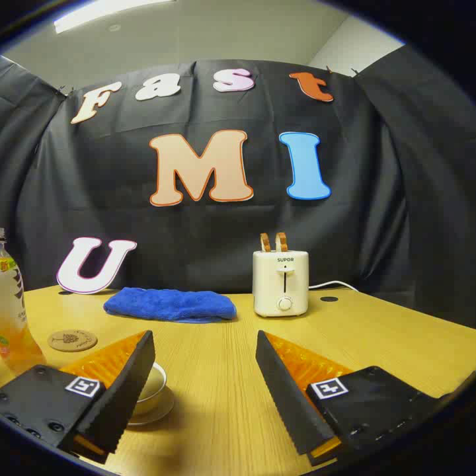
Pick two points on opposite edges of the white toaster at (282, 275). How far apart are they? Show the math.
Real size: about 13.0 cm
Endpoints: (252, 275), (309, 275)
Apparent size = 309 - 252 = 57 px
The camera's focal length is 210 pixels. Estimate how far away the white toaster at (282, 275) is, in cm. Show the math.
Depth = focal length * real size / apparent size = 210 * 13.0 / 57 = 47.9 cm
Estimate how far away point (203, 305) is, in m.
0.479
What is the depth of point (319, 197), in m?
0.677
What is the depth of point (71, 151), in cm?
83.0
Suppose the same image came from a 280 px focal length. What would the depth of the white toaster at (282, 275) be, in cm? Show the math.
Depth = focal length * real size / apparent size = 280 * 13.0 / 57 = 63.9 cm
